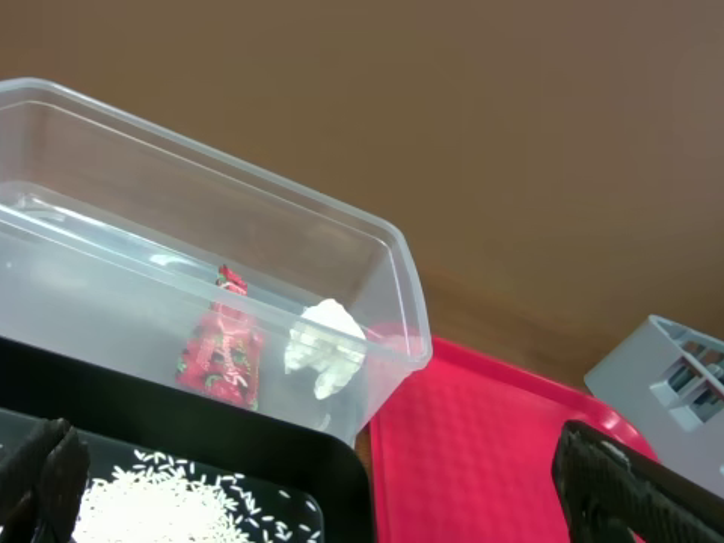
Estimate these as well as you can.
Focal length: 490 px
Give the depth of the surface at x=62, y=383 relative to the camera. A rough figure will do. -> It's about 9 inches away.
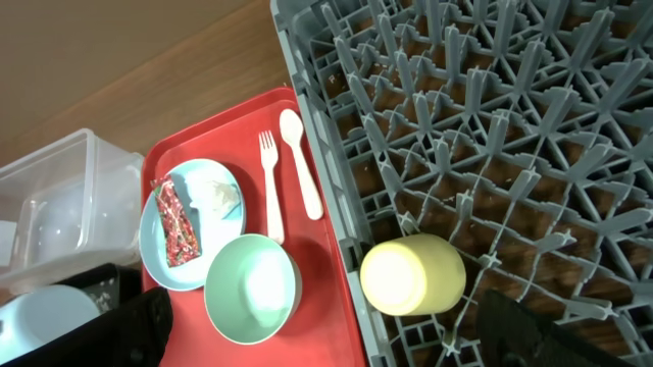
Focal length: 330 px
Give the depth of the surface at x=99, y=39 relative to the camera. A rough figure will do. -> It's about 22 inches away.
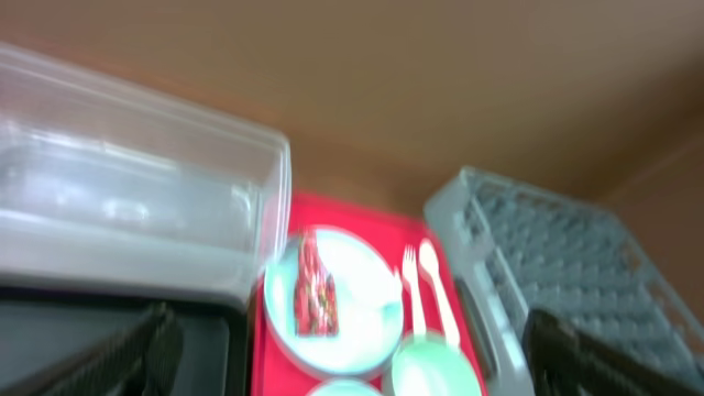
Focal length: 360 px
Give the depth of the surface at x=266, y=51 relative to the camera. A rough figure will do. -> It's about 22 inches away.
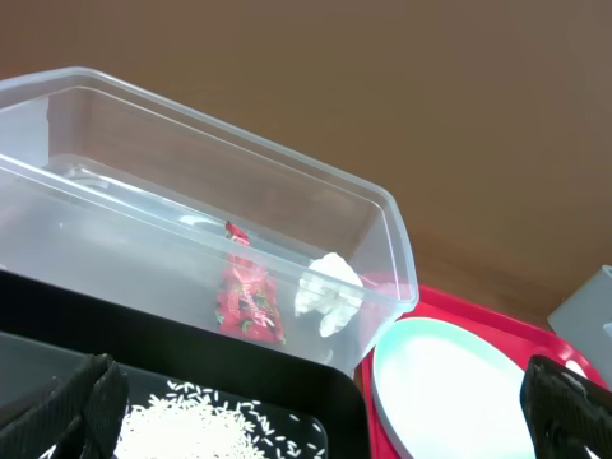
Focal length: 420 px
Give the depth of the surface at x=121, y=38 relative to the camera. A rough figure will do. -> It's about 21 inches away.
